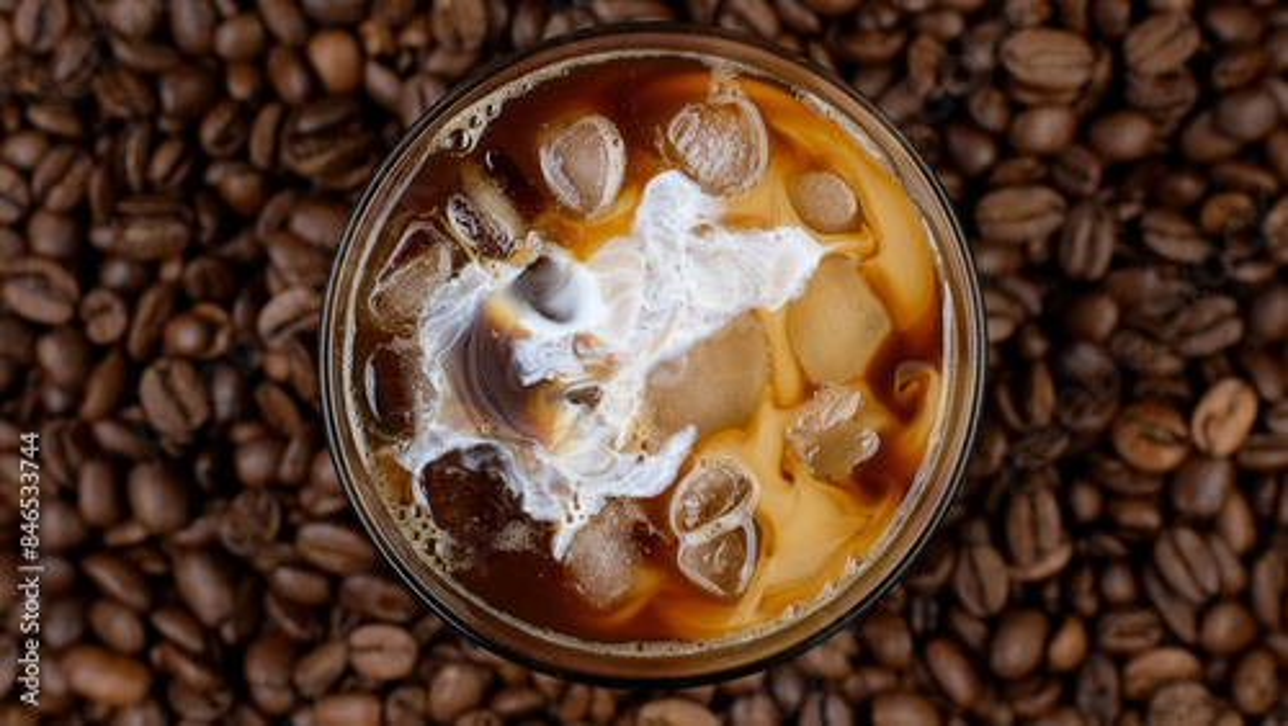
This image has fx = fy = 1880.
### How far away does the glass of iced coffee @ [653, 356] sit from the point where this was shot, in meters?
0.222 m

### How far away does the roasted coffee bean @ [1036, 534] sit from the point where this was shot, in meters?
0.258 m

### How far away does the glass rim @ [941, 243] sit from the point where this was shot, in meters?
0.230 m

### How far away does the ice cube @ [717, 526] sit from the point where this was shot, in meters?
0.223 m

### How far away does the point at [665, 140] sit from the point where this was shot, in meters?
0.226 m

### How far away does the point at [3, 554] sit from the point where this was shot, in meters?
0.264 m

